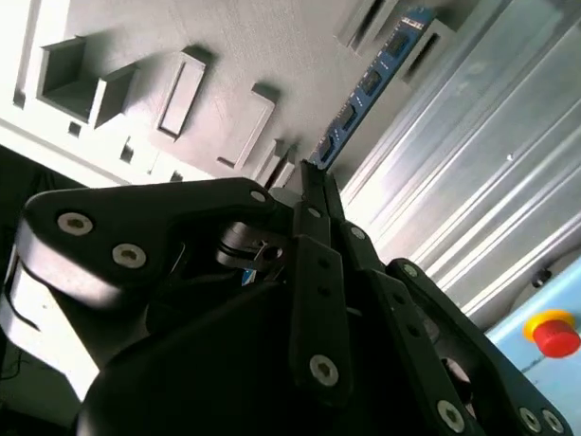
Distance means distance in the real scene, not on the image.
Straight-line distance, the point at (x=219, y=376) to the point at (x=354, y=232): 8 centimeters.
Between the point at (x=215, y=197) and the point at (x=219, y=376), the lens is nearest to the point at (x=219, y=376).
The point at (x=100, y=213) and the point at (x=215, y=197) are 3 centimeters apart.
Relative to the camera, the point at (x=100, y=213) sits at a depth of 8 centimeters.
